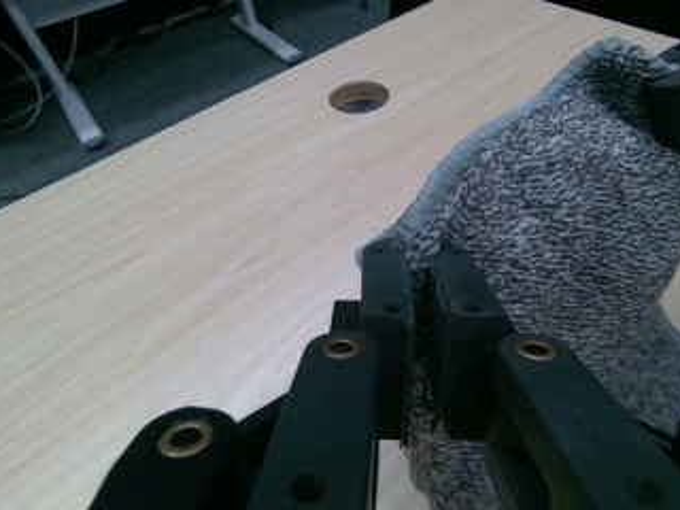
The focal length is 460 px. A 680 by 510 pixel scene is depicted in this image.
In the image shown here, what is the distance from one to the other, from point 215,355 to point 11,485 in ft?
0.322

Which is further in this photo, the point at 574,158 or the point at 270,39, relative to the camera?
the point at 270,39

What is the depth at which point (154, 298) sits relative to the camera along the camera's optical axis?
0.884 ft

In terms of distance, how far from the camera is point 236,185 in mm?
325

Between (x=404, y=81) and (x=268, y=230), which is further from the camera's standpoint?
(x=404, y=81)

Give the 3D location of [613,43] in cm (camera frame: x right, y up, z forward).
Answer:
(7.4, 5.7, 11.9)

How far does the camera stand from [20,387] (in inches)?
9.57

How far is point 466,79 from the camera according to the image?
0.379 metres

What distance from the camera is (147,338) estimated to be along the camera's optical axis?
25.2 cm

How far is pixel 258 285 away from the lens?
0.870ft

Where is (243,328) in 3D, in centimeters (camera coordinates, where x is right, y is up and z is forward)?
(-5.0, -3.9, 24.8)

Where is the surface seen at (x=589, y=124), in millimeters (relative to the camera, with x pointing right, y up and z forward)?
(65, 34, 115)

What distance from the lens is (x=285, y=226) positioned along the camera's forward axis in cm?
29.3

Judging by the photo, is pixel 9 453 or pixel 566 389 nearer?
pixel 566 389

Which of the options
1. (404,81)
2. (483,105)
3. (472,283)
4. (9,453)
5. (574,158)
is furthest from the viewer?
(404,81)

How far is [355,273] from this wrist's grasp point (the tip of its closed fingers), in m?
0.150

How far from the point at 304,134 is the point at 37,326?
0.212 meters

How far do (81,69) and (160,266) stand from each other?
2.106 m

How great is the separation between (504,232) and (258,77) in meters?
1.857

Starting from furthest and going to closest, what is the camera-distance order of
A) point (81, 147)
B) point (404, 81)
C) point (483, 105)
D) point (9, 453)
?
1. point (81, 147)
2. point (404, 81)
3. point (483, 105)
4. point (9, 453)

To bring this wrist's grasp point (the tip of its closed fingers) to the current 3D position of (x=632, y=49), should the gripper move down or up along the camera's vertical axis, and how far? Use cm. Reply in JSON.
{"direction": "up", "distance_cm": 6.4}

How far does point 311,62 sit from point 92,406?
335 millimetres

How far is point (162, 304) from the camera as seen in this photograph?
26.6 centimetres

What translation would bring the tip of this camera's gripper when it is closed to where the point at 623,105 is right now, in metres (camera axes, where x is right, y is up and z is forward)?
(0.058, 0.048, 0.006)

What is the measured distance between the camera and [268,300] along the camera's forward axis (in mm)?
257

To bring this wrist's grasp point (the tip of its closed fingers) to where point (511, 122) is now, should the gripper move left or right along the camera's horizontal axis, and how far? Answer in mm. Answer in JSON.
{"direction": "right", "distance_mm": 23}

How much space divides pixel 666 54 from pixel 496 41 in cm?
32.7
